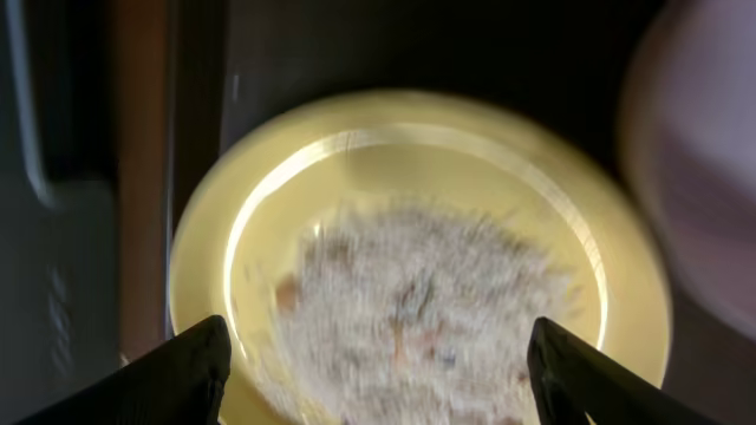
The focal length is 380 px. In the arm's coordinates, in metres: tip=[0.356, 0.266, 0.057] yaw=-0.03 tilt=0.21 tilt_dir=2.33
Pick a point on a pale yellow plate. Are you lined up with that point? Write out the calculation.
Pale yellow plate: pixel (360, 149)
Where the gripper would land: (397, 260)
Gap right in the image: about -0.013 m
Gap up in the image: about 0.043 m
Image right, in the arm's axes = (cos(yaw), sin(yaw)) = (cos(-0.03), sin(-0.03)) = (1.000, -0.030)
Image up, in the arm's axes = (-sin(yaw), cos(yaw)) = (0.030, 1.000)
Move = gap right * image right + gap up * image up = -0.013 * (1.000, -0.030) + 0.043 * (0.030, 1.000) = (-0.012, 0.043) m
Target = tip + move = (0.356, 0.266) + (-0.012, 0.043) = (0.344, 0.309) m
Distance to move = sqrt((-0.012)^2 + 0.043^2) = 0.045 m
Lined up (within 0.02 m)? 0.045 >= 0.02, so no
